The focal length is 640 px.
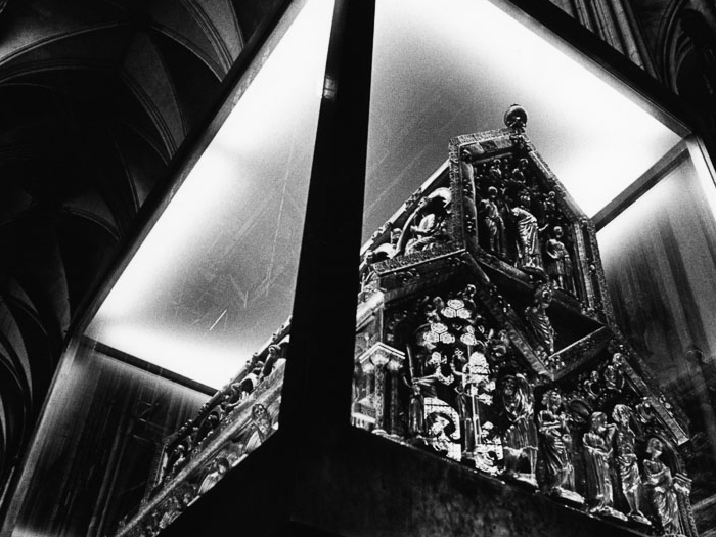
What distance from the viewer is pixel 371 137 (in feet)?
6.33

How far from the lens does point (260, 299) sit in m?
2.26

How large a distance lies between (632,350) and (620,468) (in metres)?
0.46

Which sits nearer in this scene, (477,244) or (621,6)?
(477,244)

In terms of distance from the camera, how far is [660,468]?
1.77m

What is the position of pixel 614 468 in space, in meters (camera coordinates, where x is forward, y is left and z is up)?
(1.67, -0.67, -0.53)

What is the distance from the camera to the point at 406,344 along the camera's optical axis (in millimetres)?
1498

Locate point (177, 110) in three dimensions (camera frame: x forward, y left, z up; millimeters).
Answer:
(12575, 3499, 3070)

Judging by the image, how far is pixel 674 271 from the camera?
2.41 metres

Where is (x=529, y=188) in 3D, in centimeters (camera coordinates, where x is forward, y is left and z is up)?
(227, -62, 29)

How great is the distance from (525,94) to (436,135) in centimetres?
41

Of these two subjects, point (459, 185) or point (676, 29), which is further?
point (676, 29)

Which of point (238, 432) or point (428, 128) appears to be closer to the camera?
point (238, 432)

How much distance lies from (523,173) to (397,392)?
48.2 inches

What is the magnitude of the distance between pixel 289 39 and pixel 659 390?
5.57 feet

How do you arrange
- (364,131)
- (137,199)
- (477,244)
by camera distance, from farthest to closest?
(137,199), (477,244), (364,131)

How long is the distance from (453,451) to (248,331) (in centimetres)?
139

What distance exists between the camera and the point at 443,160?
8.23 feet

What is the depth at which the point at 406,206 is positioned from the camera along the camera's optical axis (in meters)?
2.05

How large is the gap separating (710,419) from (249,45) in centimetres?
216

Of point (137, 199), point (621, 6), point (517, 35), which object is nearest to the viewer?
point (517, 35)

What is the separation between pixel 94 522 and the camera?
9.85 ft

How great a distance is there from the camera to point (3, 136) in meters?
14.0
